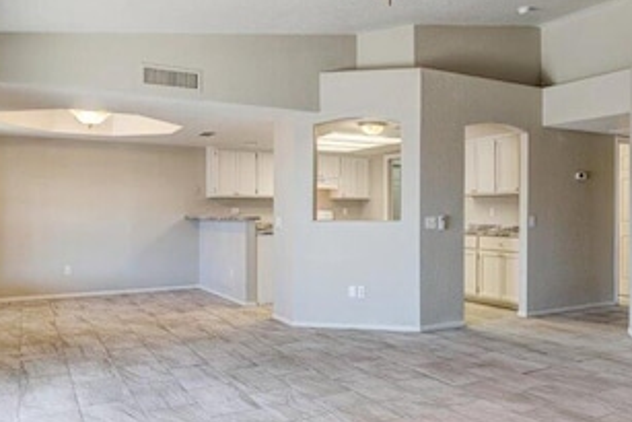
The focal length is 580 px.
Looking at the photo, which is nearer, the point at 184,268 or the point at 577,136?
the point at 577,136

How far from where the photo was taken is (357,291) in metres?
5.84

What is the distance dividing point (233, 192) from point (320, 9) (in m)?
4.65

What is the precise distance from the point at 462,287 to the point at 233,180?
4.69 m

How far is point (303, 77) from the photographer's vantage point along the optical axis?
19.7ft

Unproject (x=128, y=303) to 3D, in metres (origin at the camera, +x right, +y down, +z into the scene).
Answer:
(-2.38, 1.22, 8.04)

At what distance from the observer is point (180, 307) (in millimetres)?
7580

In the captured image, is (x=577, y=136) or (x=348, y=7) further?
(x=577, y=136)

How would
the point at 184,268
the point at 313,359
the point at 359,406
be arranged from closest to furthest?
the point at 359,406
the point at 313,359
the point at 184,268

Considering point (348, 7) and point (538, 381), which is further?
point (348, 7)

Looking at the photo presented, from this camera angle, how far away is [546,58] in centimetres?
625

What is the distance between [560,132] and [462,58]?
148cm

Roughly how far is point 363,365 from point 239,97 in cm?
292

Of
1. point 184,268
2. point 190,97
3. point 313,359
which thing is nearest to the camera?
point 313,359

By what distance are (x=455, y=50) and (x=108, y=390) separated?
4.48 m

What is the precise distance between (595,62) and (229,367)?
4609 millimetres

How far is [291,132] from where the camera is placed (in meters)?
6.28

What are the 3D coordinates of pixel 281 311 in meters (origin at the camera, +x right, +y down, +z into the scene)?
(-0.34, 1.11, 6.43)

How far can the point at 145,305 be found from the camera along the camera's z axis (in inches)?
308

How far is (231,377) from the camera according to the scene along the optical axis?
4.34m

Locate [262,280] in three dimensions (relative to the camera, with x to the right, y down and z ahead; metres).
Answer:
(-0.63, 0.90, 7.59)

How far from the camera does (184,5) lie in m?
4.92

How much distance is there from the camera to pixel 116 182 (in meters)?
8.95
